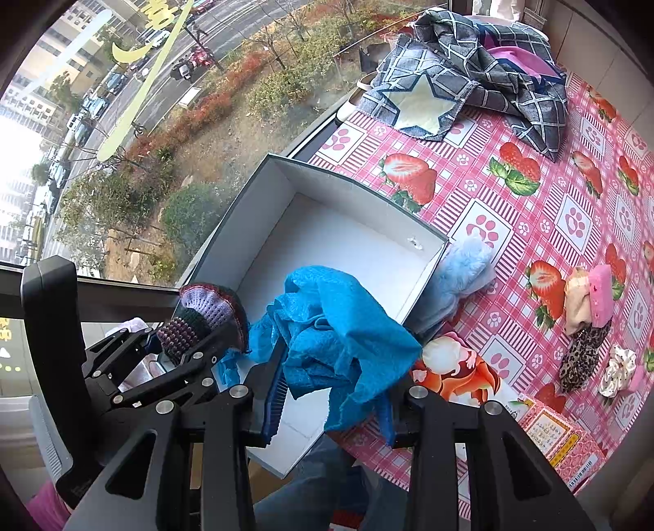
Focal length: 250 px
From where this photo was taken, how far away is the spot at pixel <452, 238>? No need to be exact. Spell it out. twenty-eight centimetres
Is the spot at pixel <416, 259> less than 50 centimetres from the camera? yes
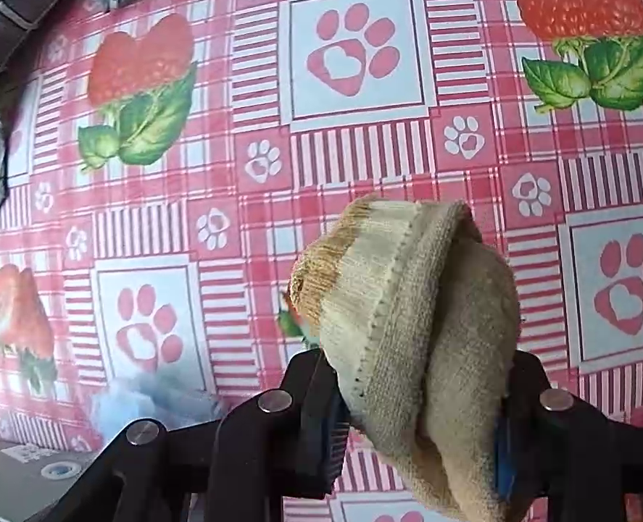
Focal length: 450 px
From where this photo was taken, how far away is the spot at pixel <328, 158>? No need to be exact. Spell it out. twenty centimetres
Is the spot at pixel <438, 350> less than 6 centimetres from the camera? no
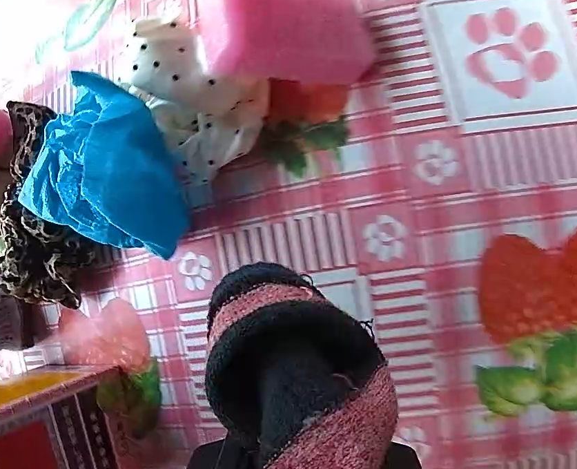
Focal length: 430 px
From where this photo was taken, how far away is the spot at pixel <471, 424>? No need to be exact. Spell it out. seventeen centimetres
Is the spot at pixel <134, 331> less than 40 centimetres from the camera? yes
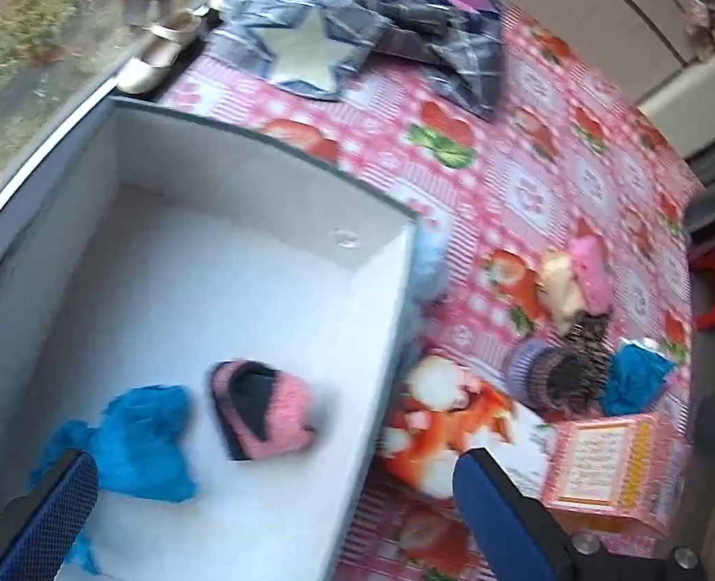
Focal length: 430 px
From where this photo was taken, how far away is the spot at pixel <479, 465>? No need to be exact. Spell it out. ten centimetres
Is the spot at pixel <259, 465> less than 50 centimetres from the camera? yes
